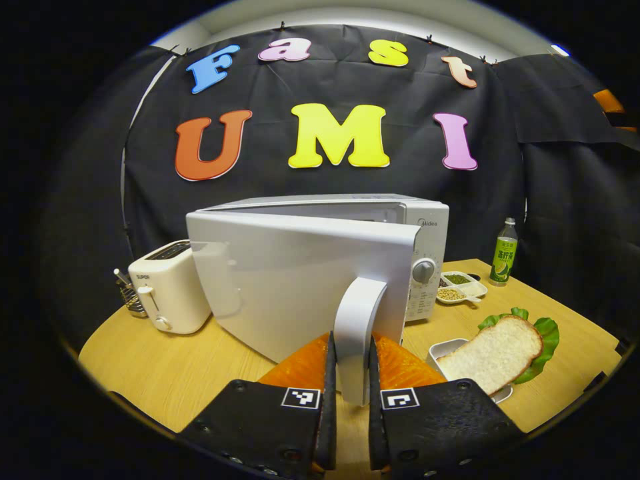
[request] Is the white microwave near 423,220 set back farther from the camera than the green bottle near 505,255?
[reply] no
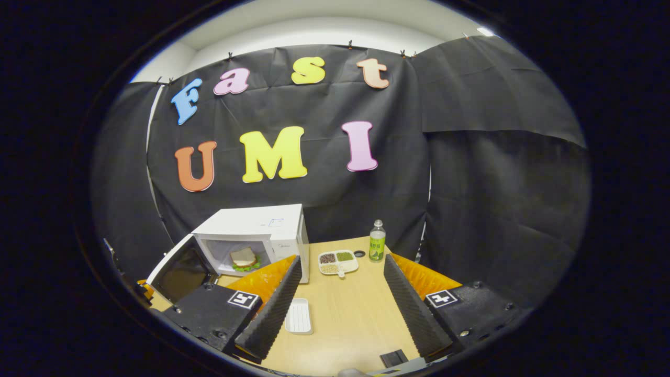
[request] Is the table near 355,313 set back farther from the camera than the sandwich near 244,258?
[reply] no
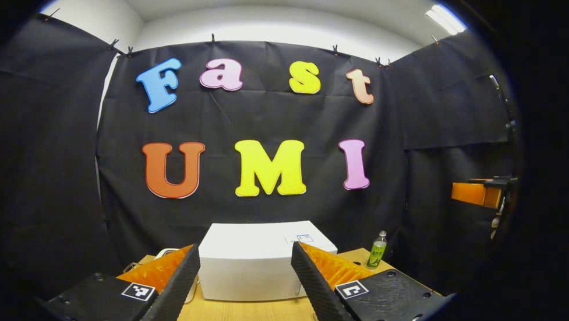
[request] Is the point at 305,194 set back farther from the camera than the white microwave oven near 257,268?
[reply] yes
